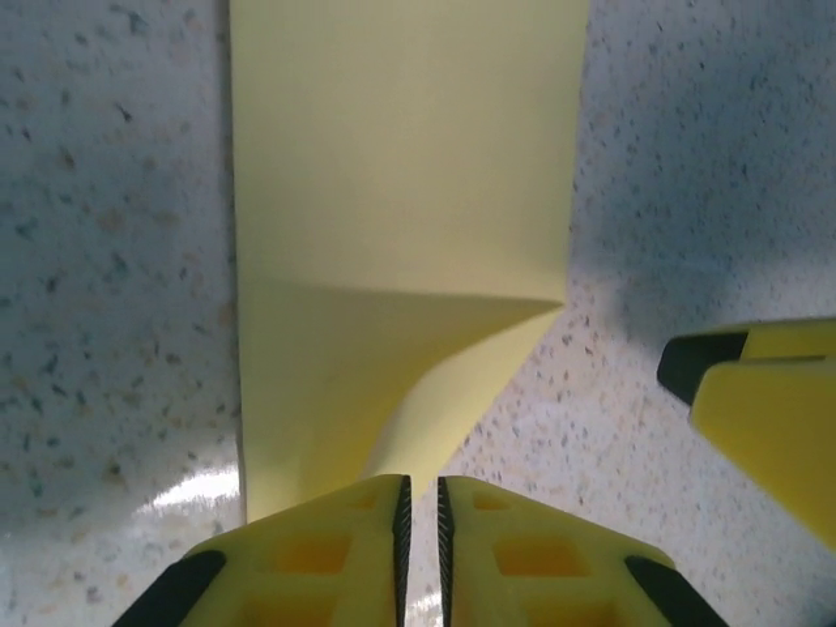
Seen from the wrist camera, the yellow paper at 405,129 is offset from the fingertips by 0.5 centimetres left.
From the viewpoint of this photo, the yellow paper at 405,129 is 11.8 centimetres away.
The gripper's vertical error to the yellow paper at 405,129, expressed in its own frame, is 5.7 centimetres up.
